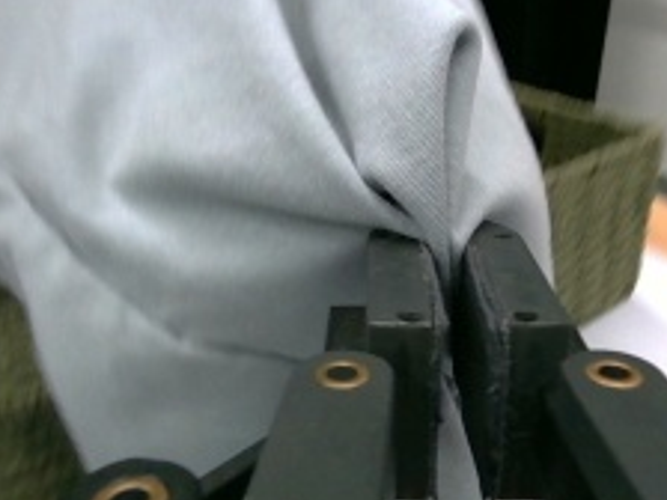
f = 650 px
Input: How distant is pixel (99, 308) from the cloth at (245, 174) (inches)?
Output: Looks like 1.7 in.
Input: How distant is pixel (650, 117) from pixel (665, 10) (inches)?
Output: Looks like 10.1 in.
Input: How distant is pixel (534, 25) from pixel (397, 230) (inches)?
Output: Looks like 58.5 in.
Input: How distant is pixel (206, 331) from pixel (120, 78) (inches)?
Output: Looks like 2.1 in.
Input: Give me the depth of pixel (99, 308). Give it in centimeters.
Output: Maybe 12.2 cm.
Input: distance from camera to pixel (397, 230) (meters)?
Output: Around 0.097 m.
